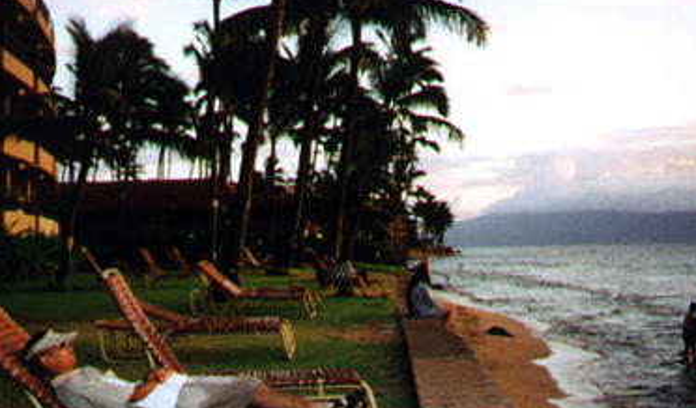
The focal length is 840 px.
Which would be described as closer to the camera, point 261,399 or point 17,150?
point 261,399

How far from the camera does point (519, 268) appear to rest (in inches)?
3152

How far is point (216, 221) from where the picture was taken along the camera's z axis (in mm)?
26622

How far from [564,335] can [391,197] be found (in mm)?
40689

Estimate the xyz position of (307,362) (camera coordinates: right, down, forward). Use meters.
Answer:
(-0.42, 1.63, 8.70)

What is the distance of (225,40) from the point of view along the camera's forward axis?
2618 centimetres

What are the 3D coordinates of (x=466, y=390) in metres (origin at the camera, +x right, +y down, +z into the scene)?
(0.89, 1.39, 6.29)

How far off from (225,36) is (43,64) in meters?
17.2

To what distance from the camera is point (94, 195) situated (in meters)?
37.2

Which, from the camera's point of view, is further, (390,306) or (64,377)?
(390,306)

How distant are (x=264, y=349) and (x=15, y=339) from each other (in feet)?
16.7

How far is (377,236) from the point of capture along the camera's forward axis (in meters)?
51.6

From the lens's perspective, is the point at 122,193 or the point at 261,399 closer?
the point at 261,399

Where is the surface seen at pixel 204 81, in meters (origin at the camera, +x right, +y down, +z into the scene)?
(-6.17, -5.29, 36.09)

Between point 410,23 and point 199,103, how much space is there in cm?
2263

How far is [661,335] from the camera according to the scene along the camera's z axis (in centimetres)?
2086

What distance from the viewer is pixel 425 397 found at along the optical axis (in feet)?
19.7

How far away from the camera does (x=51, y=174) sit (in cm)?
3923

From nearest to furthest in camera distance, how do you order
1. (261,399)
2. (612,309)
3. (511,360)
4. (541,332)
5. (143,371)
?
(261,399) < (143,371) < (511,360) < (541,332) < (612,309)

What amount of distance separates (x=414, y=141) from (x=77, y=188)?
3350 cm

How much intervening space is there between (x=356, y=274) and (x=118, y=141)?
8503 millimetres

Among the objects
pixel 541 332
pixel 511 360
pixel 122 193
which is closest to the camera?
pixel 511 360

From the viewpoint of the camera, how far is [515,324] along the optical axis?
69.1 ft
